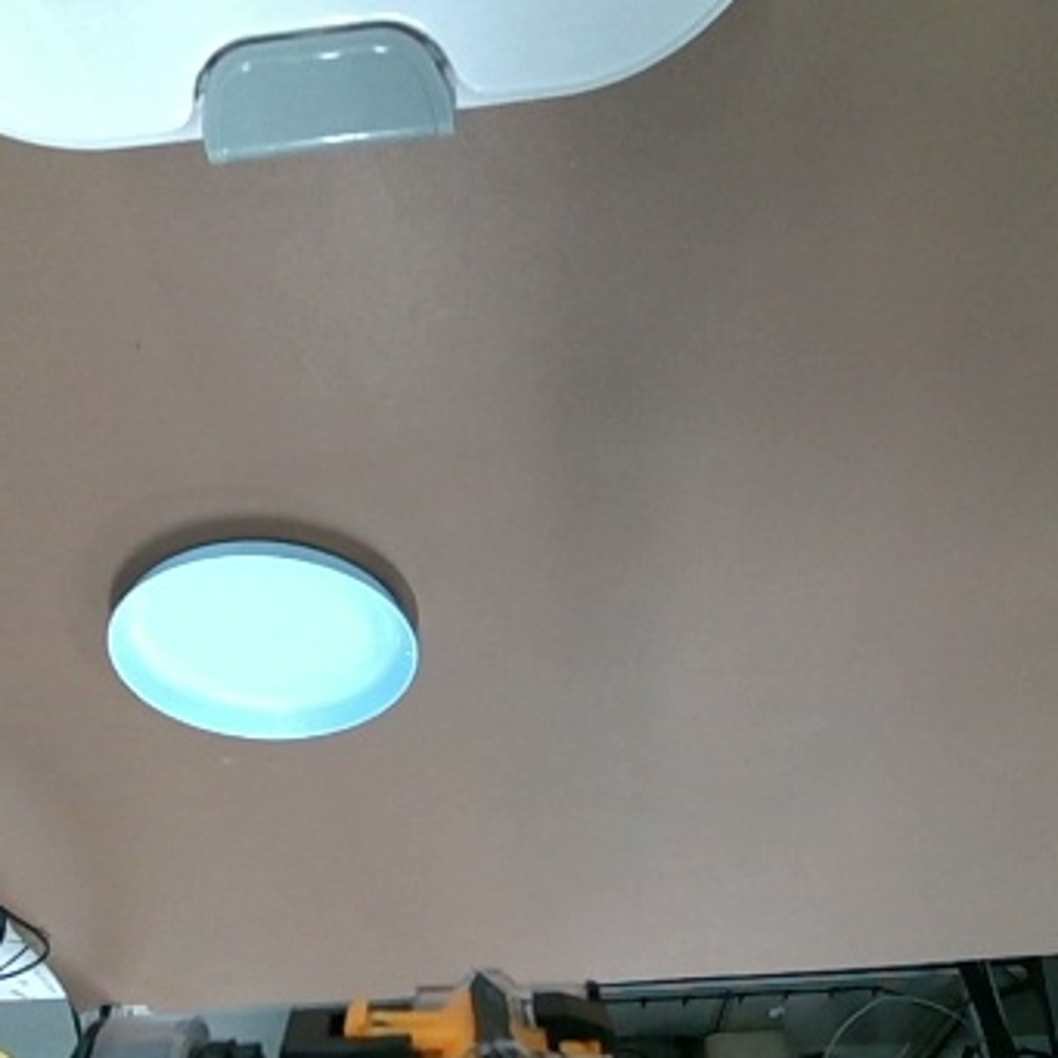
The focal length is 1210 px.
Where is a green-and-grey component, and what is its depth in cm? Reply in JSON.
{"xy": [364, 85], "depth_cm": 30.4}
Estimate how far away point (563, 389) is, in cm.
58.8
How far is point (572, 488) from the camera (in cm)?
64.6
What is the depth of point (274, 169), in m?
0.49
